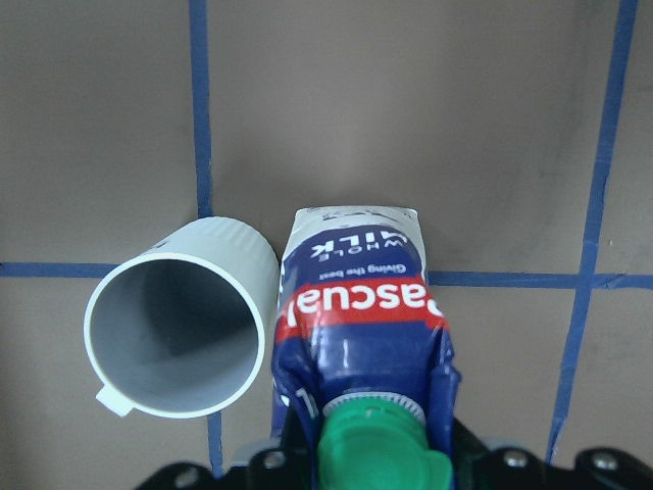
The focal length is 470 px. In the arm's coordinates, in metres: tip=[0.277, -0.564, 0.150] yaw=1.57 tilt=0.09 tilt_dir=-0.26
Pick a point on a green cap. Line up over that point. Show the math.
Green cap: at (372, 448)
Spot straight below the gripper: (352, 286)
Offset right in the picture ~ 0.001 m
Offset up in the picture ~ 0.011 m, ignoring height (the point only appears below the landing spot because of the viewpoint)
Picture right, in the arm's axes = (cos(yaw), sin(yaw)) = (cos(1.57), sin(1.57)) = (0.001, 1.000)
Picture up, in the arm's axes = (-sin(yaw), cos(yaw)) = (-1.000, 0.001)
Move = offset right * picture right + offset up * picture up = 0.001 * (0.001, 1.000) + 0.011 * (-1.000, 0.001) = (-0.011, 0.001) m
Goal = tip + move = (0.277, -0.564) + (-0.011, 0.001) = (0.266, -0.563) m
Length of the move = sqrt((-0.011)**2 + 0.001**2) = 0.011 m
Lined up to begin with (within 0.02 m)? 0.011 < 0.02, so yes
